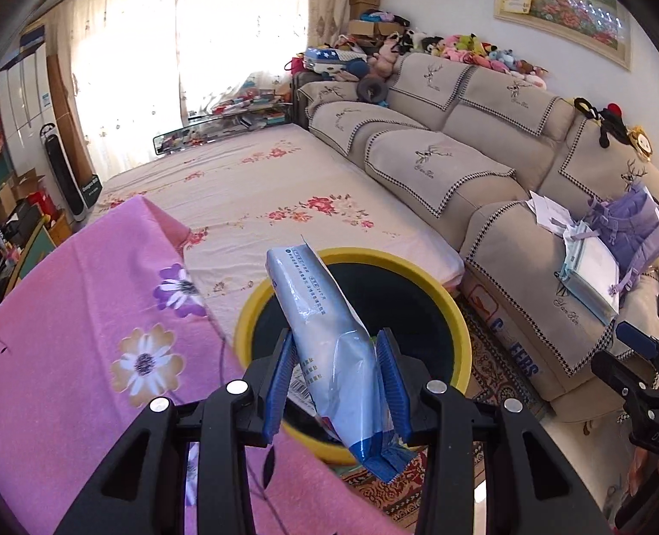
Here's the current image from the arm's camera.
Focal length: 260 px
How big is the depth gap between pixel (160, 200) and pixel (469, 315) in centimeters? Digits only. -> 24.9
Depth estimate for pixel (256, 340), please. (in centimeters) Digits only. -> 25.2
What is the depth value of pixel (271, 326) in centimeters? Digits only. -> 28.1
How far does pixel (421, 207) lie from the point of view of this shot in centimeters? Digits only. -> 108.8
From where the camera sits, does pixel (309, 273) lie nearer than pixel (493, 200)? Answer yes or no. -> Yes
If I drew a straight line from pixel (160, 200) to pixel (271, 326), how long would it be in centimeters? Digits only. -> 142.5
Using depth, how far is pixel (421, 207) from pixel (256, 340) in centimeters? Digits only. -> 101.8
